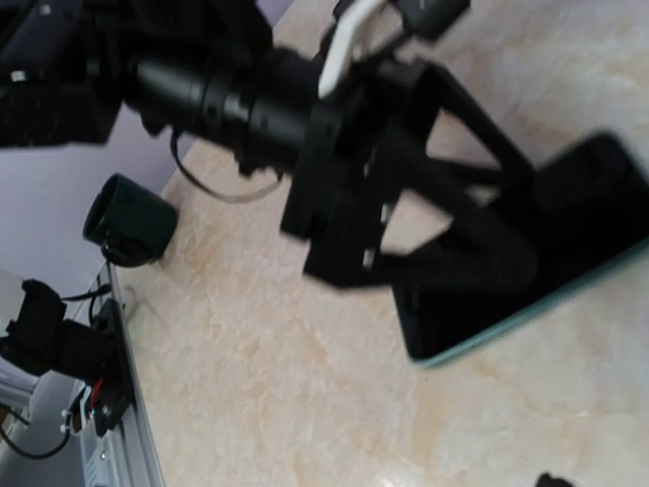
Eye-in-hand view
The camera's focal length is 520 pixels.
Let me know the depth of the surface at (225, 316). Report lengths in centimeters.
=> Close to 43.8 centimeters.
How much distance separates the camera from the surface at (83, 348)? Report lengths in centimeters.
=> It's roughly 54.5 centimeters from the lens.
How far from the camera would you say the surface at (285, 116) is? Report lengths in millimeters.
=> 220 millimeters.
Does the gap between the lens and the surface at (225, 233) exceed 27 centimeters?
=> yes
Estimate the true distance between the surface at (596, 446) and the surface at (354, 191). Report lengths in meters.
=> About 0.144 meters.
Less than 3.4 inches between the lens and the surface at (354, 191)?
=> no
